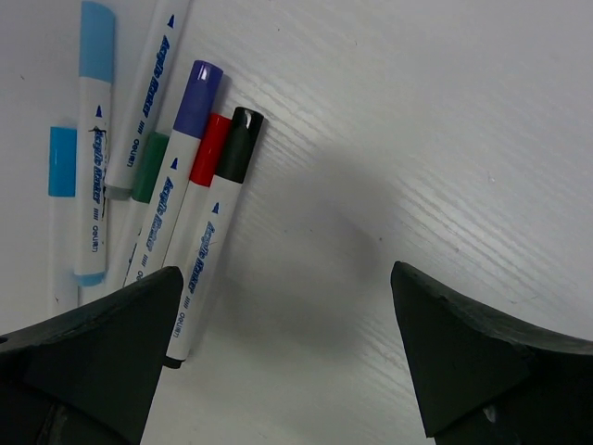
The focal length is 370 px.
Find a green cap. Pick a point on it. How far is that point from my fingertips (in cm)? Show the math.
Where the fingertips would meet: pixel (285, 272), depth ≈ 14.9 cm
Green cap: pixel (151, 161), depth ≈ 15.4 cm
Forward = object depth - fingertip depth = 15.4 - 14.9 = 0.5 cm
Right of the fingertips ≈ -5.7 cm
Down from the fingertips ≈ -4.6 cm
Total distance = √(forward² + right² + down²) = √(0.5² + (-5.7)² + (-4.6)²) = 7.3 cm
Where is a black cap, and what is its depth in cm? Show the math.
Position in the image: (246, 124)
Edges: (228, 178), (251, 109)
Apparent span = √((251 - 228)² + (178 - 109)²) = 73 px
Real span ≈ 3.0 cm
Depth = focal length · real span / apparent span = 370 · 3.0 / 73 = 15.2 cm
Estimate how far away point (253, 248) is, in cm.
16.5
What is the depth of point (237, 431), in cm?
18.0
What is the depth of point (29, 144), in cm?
16.4
